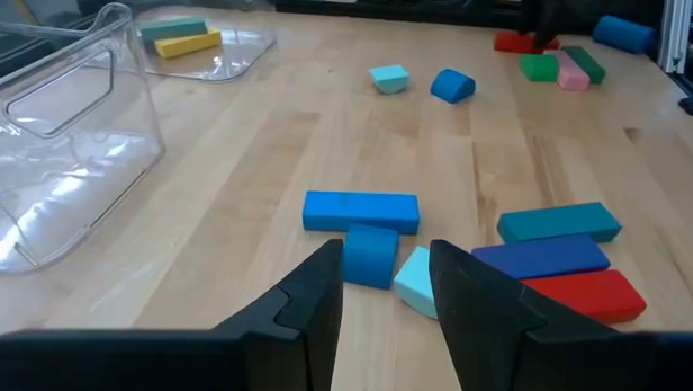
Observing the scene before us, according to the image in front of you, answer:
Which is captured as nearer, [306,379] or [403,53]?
[306,379]

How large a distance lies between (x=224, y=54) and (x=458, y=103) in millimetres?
287

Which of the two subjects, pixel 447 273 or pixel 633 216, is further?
pixel 633 216

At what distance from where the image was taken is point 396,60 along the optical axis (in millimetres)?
441

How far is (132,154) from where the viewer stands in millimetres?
279

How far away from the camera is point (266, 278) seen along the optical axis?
0.215 m

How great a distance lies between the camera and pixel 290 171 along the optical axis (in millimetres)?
286

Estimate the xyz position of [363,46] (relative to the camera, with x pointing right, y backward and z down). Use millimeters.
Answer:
(23, -470, -191)

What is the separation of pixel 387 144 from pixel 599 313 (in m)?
0.191

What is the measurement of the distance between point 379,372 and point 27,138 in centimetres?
21.7

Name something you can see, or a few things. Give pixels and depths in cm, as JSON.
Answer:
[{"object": "blue cube", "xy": [371, 254], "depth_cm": 20.5}, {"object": "blue bar", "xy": [360, 211], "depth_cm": 23.4}]

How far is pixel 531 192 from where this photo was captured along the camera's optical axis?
268 mm

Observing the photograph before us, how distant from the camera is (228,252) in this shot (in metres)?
0.228

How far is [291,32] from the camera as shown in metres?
0.510

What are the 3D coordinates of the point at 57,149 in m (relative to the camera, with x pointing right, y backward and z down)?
(-0.167, -0.212, -0.027)

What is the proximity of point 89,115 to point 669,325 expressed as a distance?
13.91 inches

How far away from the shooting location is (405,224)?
0.756 feet

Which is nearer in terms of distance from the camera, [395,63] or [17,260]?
[17,260]
